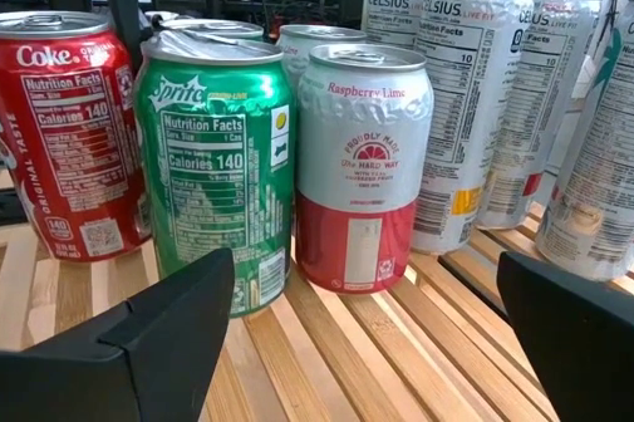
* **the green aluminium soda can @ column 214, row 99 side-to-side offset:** left: 5.5 centimeters
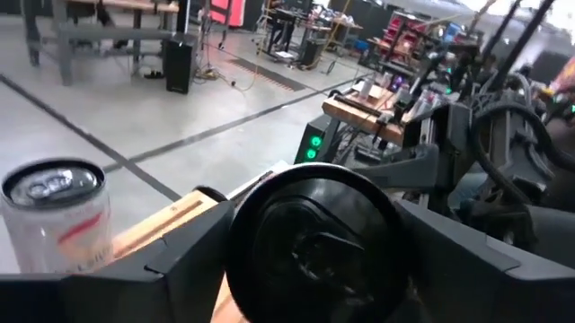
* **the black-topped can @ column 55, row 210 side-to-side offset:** left: 15.0 centimeters
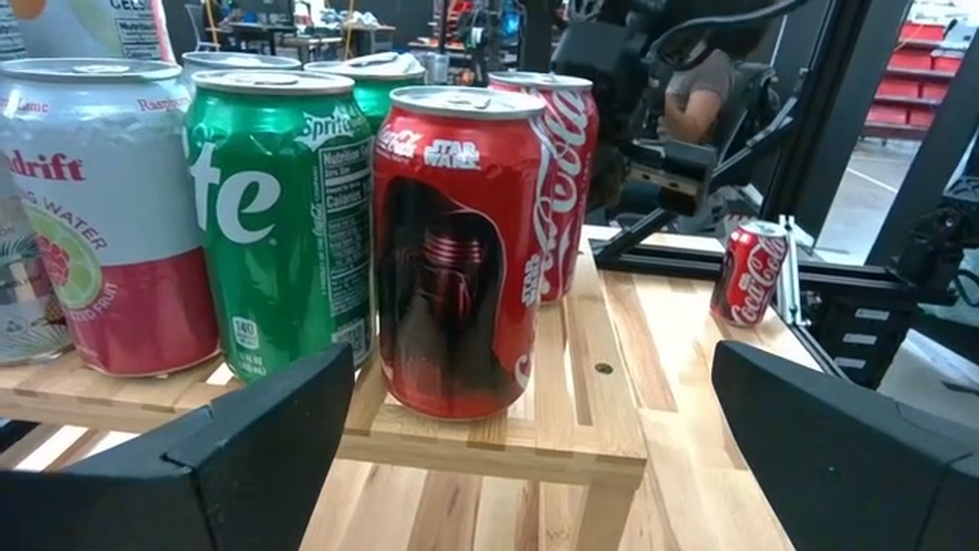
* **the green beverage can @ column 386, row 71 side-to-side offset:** left: 5.7 centimeters
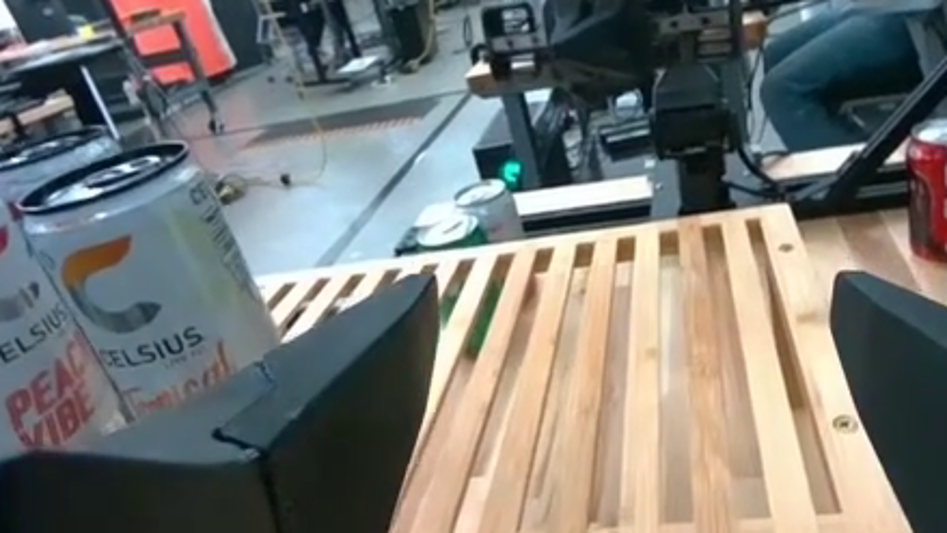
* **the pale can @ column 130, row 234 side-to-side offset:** left: 15.8 centimeters
